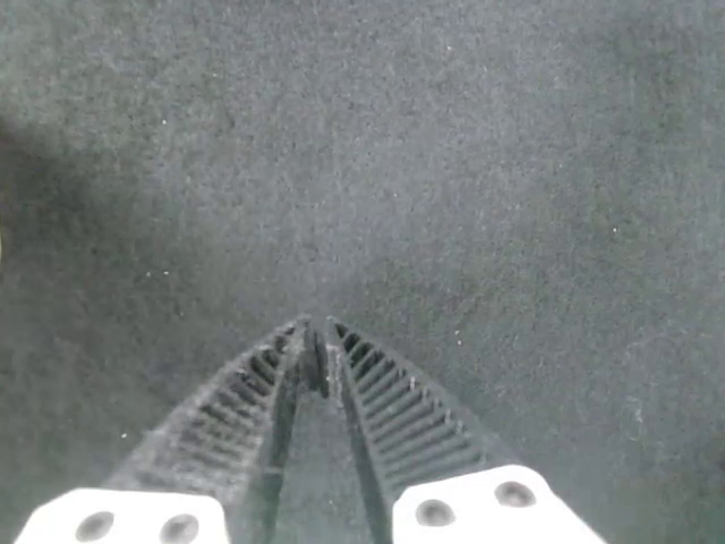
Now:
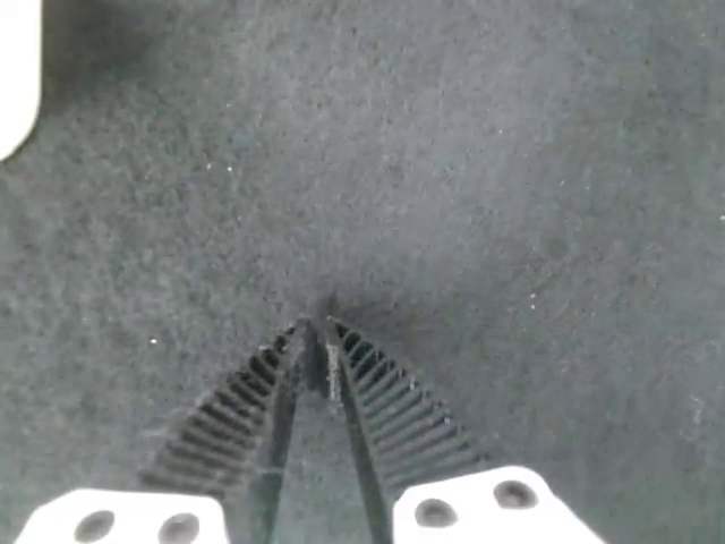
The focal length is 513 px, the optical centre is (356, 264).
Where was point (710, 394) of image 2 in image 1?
[647, 392]
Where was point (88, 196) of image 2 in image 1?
[52, 315]
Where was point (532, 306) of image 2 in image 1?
[459, 340]
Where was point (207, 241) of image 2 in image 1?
[158, 335]
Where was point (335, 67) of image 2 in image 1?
[244, 168]
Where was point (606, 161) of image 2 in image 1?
[496, 201]
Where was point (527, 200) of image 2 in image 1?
[433, 247]
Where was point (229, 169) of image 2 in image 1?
[167, 269]
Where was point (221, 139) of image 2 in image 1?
[157, 246]
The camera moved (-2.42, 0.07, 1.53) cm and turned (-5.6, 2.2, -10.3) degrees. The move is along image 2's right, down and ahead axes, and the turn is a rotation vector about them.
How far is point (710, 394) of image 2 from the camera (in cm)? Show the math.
Match in image 1: (647, 392)
Lens distortion: small
With the camera's turn undone = (647, 392) rotated by (5.6, -2.2, 10.3) degrees = (593, 384)
Parallax in x = 593 - 710 = -117 px
Pixels from centre = 593 - 356 = 237 px
Depth = (focal length × move right - pixels from centre × move ahead) / parallax = (513 × (-2.42) - 237 × 1.53) / (-117) = (-1241.46 - 362.61) / (-117) = -1604.07 / (-117) = 13.7 cm
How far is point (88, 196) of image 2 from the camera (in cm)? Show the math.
Match in image 1: (52, 315)
Lens distortion: small
With the camera's turn undone = (52, 315) rotated by (5.6, -2.2, 10.3) degrees = (25, 207)
Parallax in x = 25 - 88 = -63 px
Pixels from centre = 25 - 356 = -331 px
Depth = (focal length × move right - pixels from centre × move ahead) / parallax = (513 × (-2.42) - (-331) × 1.53) / (-63) = (-1241.46 - (-506.43)) / (-63) = -735.03 / (-63) = 11.7 cm
